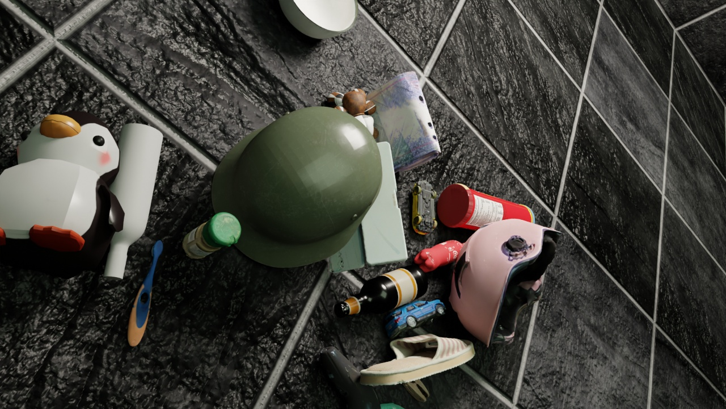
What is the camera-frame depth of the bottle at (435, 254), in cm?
99.4
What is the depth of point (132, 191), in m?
0.629
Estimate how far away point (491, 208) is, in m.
1.029
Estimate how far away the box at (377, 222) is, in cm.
83.8
